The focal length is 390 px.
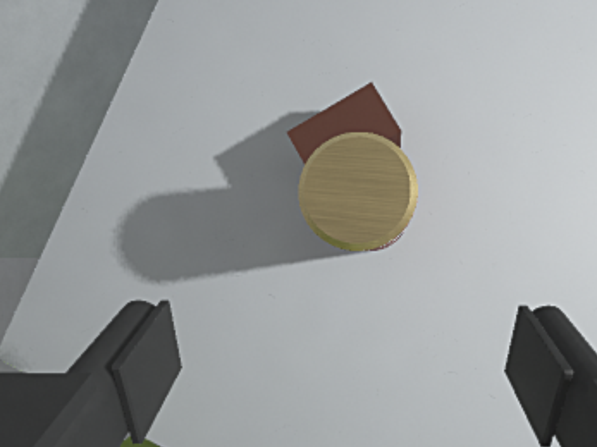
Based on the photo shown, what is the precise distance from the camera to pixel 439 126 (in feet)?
1.044

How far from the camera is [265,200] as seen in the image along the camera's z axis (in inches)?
13.78

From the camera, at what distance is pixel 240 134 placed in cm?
36.0

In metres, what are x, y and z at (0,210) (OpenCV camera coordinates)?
(-0.422, -0.020, 0.632)

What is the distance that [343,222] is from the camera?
210 mm

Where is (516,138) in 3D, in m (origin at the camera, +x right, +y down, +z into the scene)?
(0.181, -0.071, 0.302)

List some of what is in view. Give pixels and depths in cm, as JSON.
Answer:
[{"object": "block", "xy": [344, 119], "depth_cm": 28.3}, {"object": "can", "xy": [358, 191], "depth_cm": 20.9}]

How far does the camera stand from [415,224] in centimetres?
31.7

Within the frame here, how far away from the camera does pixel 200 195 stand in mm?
365

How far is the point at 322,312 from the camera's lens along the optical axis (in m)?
0.331

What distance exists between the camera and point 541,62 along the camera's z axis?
30.1cm
